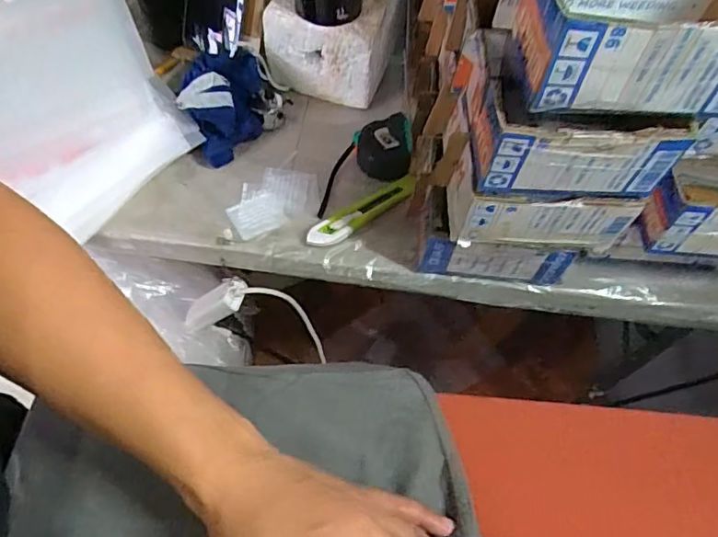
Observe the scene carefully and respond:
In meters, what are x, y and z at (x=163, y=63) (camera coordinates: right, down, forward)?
(-0.273, -0.286, 0.761)

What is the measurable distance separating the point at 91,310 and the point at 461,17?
17.32 inches

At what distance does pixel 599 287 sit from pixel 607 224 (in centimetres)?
14.6

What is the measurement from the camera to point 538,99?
39.4 centimetres

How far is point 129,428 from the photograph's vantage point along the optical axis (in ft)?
1.02

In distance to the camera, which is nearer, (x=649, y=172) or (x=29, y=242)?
(x=29, y=242)

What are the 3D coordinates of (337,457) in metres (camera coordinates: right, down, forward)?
(-0.015, 0.134, 0.385)

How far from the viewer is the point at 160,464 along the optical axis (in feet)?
1.02

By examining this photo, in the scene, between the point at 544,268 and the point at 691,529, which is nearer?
the point at 691,529

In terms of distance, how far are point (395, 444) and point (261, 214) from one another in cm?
35.7

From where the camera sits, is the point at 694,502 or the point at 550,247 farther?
the point at 550,247

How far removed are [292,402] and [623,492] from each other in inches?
9.54

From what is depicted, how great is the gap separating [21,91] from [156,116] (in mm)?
141

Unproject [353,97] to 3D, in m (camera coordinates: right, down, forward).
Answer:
(-0.007, -0.232, 0.739)

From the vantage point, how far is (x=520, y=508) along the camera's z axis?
1.232 ft

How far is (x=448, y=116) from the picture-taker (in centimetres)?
58.5

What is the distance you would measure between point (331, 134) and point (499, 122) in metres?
0.34

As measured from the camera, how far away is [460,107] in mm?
555

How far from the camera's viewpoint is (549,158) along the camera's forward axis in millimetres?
433

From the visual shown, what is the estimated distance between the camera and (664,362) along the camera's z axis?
0.89m

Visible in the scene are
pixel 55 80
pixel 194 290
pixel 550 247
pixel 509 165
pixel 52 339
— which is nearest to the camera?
pixel 52 339

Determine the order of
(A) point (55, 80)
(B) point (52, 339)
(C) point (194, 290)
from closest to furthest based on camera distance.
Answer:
1. (B) point (52, 339)
2. (A) point (55, 80)
3. (C) point (194, 290)

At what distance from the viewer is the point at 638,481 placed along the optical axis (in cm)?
38.5
